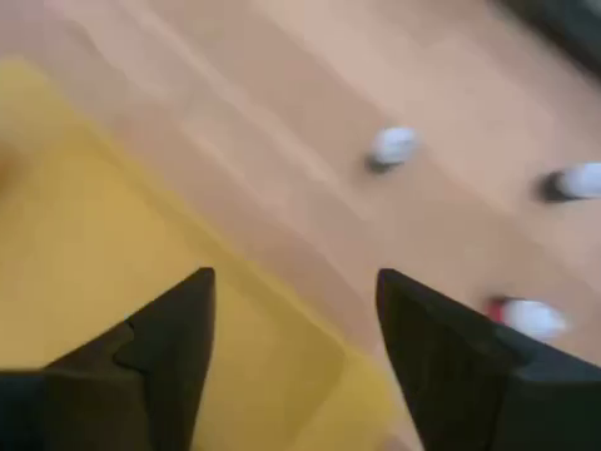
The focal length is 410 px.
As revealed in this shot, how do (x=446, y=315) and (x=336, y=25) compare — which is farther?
(x=336, y=25)

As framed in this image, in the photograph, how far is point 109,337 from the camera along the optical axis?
2.55 inches

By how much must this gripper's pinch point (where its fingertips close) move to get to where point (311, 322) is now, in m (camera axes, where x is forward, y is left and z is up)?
(0.132, -0.006, -0.039)

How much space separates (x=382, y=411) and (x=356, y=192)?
0.129 m

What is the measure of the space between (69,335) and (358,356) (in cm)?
17.5

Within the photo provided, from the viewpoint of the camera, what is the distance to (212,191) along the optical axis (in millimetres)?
245

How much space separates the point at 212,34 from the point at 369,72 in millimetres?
102

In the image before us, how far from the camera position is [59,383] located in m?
0.035

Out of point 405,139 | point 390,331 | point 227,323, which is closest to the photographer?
point 390,331

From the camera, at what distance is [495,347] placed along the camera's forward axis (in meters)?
0.068

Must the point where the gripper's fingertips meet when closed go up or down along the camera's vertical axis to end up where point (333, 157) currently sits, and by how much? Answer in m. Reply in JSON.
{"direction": "up", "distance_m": 0.060}

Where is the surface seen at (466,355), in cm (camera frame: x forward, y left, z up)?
(7.2, -2.8, -2.2)

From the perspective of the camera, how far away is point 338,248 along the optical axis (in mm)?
246

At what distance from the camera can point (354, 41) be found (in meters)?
0.256

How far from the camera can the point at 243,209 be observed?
0.245 m

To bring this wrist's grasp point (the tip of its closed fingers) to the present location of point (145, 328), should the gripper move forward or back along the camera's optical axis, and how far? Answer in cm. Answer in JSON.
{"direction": "back", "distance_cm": 4.2}

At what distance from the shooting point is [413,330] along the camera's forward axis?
9.0cm

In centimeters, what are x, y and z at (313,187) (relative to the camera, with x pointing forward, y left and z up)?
(24.8, -0.7, 2.3)

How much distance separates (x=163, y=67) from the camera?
0.820 feet

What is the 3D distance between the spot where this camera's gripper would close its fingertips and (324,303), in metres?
0.137

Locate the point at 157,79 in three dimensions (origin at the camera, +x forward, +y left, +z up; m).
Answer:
(0.249, 0.091, 0.093)

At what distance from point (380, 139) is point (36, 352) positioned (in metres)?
0.239

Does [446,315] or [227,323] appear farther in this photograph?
[227,323]

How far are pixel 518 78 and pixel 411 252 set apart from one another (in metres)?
0.126

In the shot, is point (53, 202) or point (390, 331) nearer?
point (390, 331)

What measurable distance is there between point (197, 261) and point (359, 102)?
5.48 inches

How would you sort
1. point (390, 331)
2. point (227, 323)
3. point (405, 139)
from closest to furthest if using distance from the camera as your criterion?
point (390, 331), point (405, 139), point (227, 323)
